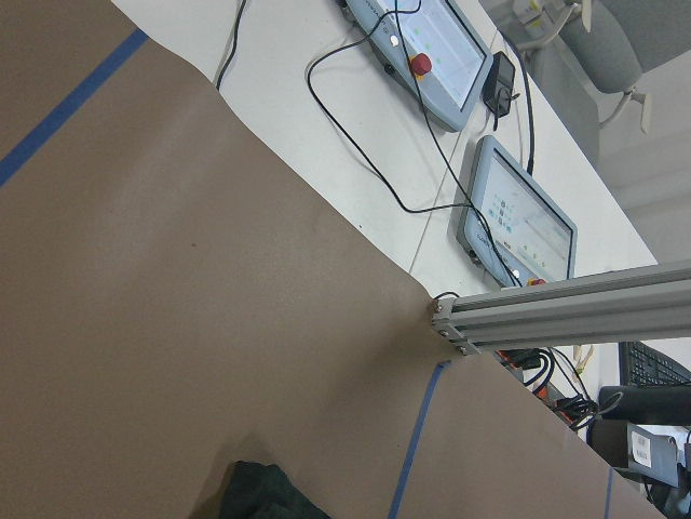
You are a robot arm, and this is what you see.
the depth at the point at (172, 358)? Reply in plain English. In this image, the depth of the point at (172, 358) is roughly 0.35 metres.
which is nearer, the point at (411, 489) or the point at (656, 327)
Reply in plain English. Comparing how far the point at (411, 489) and the point at (656, 327) are from the camera, the nearer is the point at (656, 327).
The point at (78, 187) — depth? Reply in plain English. The depth of the point at (78, 187) is 0.33 metres.
